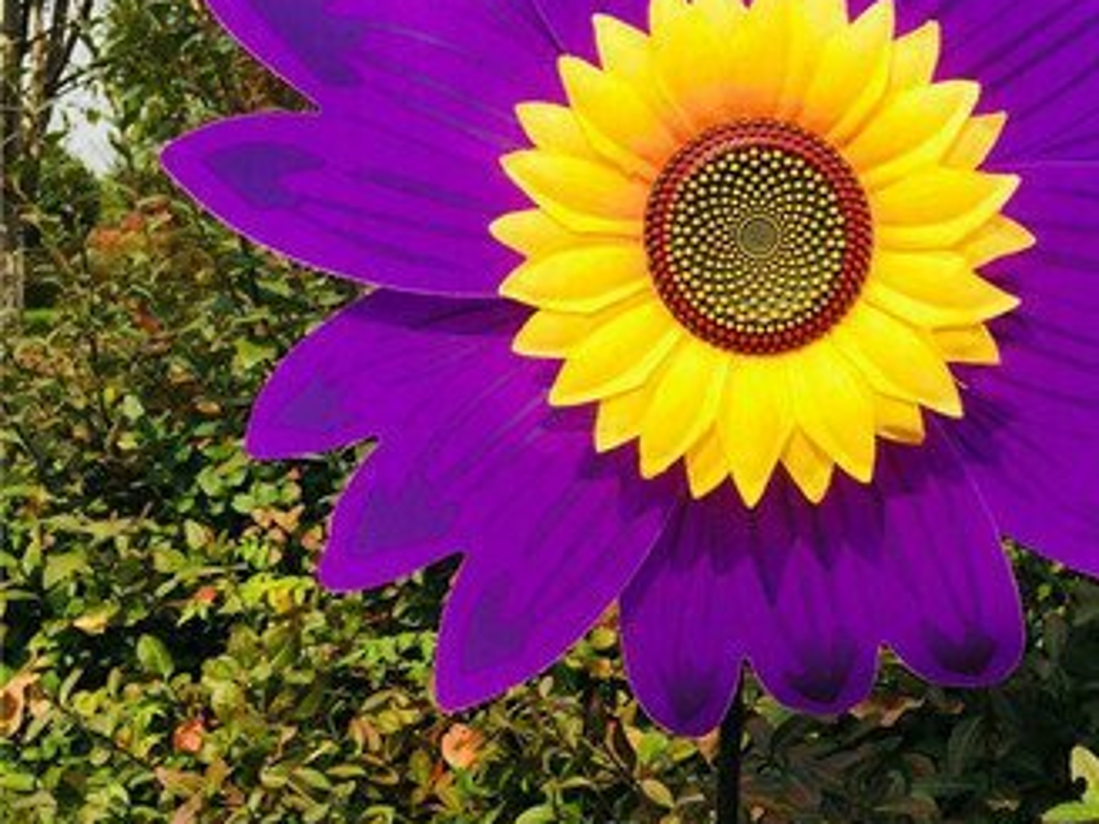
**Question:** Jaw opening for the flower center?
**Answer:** 71 mm.

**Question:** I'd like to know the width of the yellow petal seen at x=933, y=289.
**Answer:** 21 mm.

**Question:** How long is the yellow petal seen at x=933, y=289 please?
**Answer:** 45 mm.

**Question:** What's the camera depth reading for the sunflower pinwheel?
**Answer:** 707 mm.

